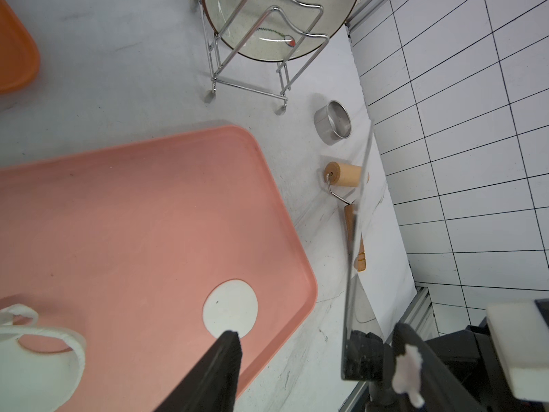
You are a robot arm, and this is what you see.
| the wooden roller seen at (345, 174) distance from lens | 41.9 centimeters |
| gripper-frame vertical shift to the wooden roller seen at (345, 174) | 5.5 centimeters down |
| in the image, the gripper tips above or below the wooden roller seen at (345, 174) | below |
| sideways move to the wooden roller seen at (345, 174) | 7.9 centimeters to the right |
